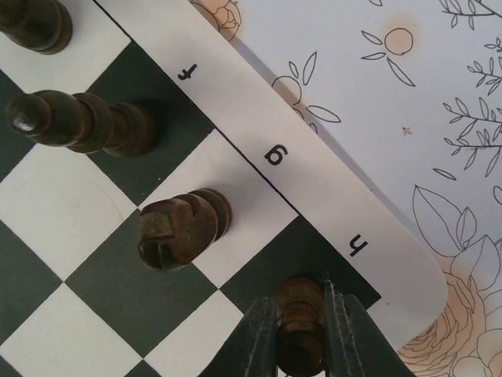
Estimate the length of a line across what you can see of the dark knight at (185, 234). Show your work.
Actual span ≈ 1.5 cm
Edges: (175, 197), (193, 259)
Span in the image = √((193 - 175)² + (259 - 197)²) = 65 px
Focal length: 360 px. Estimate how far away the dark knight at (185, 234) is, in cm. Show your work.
Depth = focal length · actual span / span in the image = 360 · 1.5 / 65 = 8.3 cm
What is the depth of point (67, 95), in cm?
7.8
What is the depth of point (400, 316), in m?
0.115
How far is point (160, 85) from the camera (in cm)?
11.0
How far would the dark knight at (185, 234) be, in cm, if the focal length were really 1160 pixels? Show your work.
Depth = focal length · actual span / span in the image = 1160 · 1.5 / 65 = 26.8 cm
